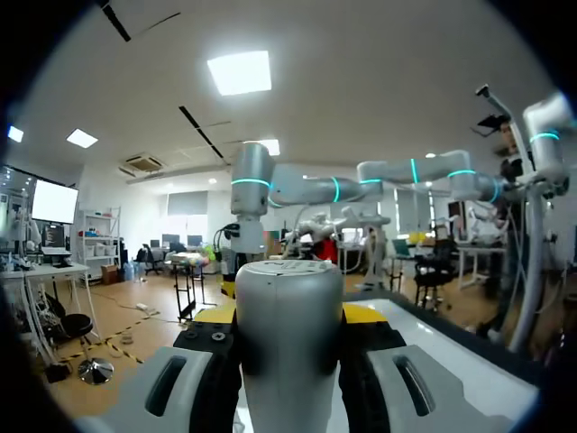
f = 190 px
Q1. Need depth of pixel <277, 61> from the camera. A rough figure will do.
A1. ~135 cm

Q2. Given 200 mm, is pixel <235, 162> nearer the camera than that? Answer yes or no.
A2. No

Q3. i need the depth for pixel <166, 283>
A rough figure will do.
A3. ~343 cm

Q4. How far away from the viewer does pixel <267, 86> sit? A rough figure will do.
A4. ~165 cm

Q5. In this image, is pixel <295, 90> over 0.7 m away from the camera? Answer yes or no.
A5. Yes

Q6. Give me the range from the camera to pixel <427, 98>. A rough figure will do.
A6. ~159 cm

